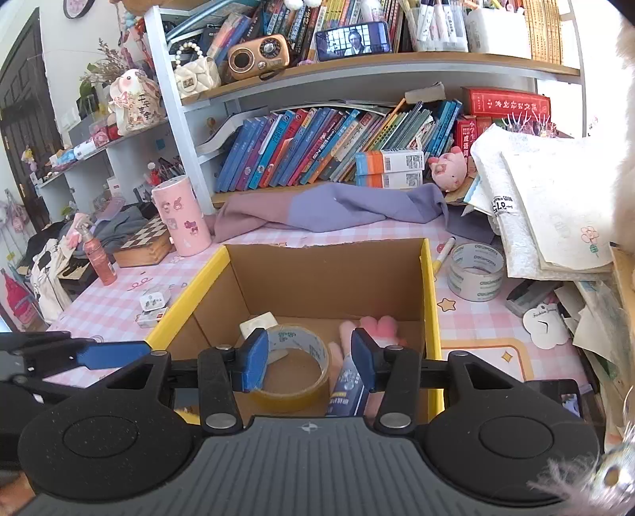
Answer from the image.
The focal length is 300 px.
The box located at (x=430, y=302) is how far from the camera? I need it in centimeters. Write numbers in words.
twenty-two centimetres
Report the depth value at the point at (x=205, y=468). I need it in centimeters. Write numbers in words.
four centimetres
camera to the white paper label located at (x=501, y=206) distance pls
I need it in centimeters. Write numbers in words.
thirty-four centimetres
how far is it the white paper label located at (x=501, y=206) to the box located at (x=430, y=302)
I need it in centimeters. Write numbers in words.
twenty-four centimetres
How far from the point at (x=205, y=468) is the point at (x=220, y=24)? I need it in centimeters. Write numbers in words.
eighty centimetres
